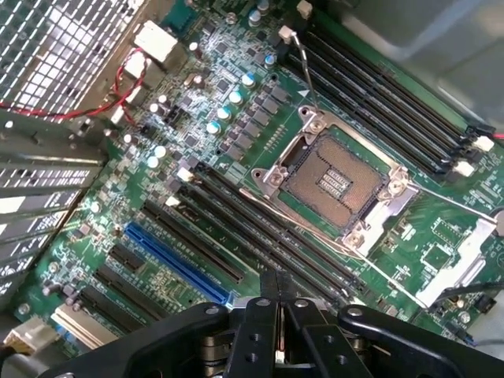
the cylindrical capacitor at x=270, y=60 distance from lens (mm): 211
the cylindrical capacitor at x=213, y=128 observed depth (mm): 215
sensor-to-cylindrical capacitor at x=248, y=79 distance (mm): 212
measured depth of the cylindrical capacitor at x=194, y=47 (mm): 210
